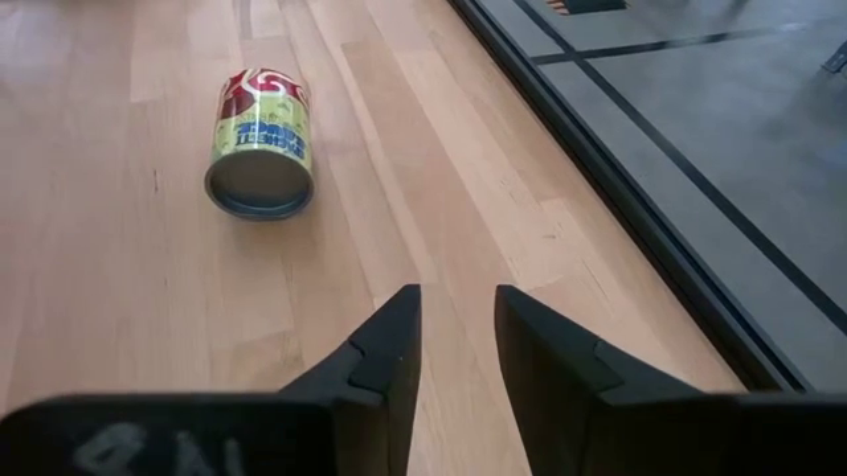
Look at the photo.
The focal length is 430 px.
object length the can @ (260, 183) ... 10 centimetres
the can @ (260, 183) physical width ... 6 centimetres
